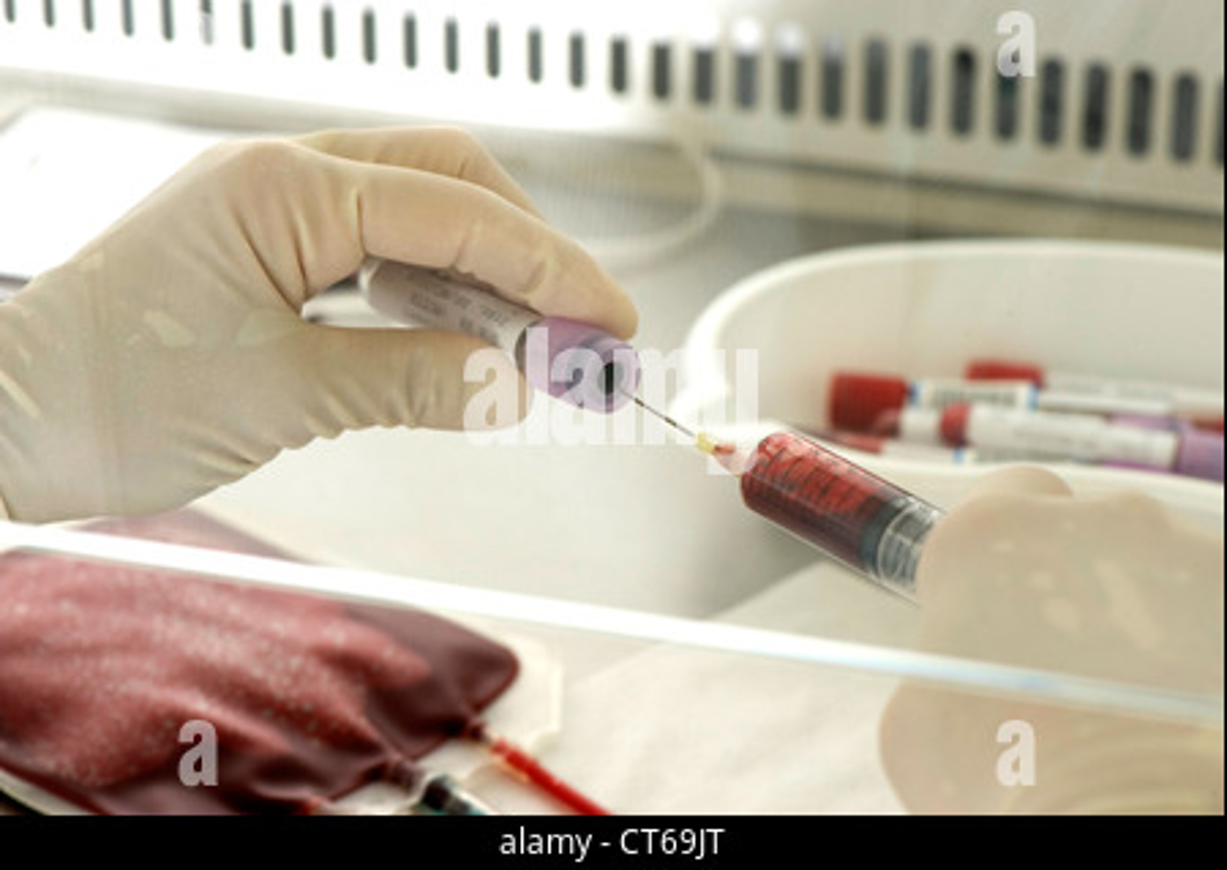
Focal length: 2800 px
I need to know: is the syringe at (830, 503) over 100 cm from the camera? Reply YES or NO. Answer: NO
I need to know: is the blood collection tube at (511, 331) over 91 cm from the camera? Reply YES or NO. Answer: NO
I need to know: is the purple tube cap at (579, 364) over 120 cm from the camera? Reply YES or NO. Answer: NO
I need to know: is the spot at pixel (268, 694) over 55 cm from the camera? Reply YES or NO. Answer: YES
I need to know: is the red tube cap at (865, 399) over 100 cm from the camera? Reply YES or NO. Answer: NO
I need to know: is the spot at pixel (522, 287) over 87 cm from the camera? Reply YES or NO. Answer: NO
